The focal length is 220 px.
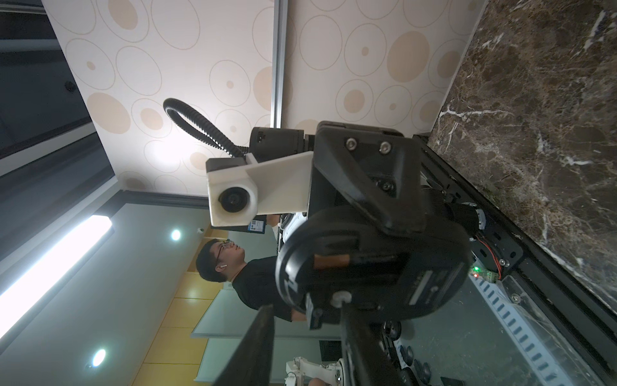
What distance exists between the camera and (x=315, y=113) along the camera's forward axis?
0.60 metres

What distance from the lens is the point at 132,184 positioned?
708 millimetres

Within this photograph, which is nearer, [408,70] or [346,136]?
[346,136]

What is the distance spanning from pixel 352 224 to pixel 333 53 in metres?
0.55

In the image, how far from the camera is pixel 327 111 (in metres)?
0.60

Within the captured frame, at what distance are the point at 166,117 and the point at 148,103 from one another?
50 mm

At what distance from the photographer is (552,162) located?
0.988 feet

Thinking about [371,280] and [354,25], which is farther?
[354,25]

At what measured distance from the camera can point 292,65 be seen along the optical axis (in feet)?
1.77

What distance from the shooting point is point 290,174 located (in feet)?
0.56

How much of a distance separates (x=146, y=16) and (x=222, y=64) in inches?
6.84

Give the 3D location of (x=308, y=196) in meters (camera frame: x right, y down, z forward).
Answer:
(0.001, 0.004, 0.171)

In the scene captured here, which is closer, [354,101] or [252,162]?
[252,162]

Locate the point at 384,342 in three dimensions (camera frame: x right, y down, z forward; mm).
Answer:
(253, 460, 705)

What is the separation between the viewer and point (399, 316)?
0.366 ft

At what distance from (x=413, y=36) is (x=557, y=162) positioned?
15.26 inches

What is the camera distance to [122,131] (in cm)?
61.4

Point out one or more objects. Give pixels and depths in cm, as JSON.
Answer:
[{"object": "black mouse", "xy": [370, 267], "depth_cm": 10.0}, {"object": "small white nub", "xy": [342, 297], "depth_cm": 10.0}]
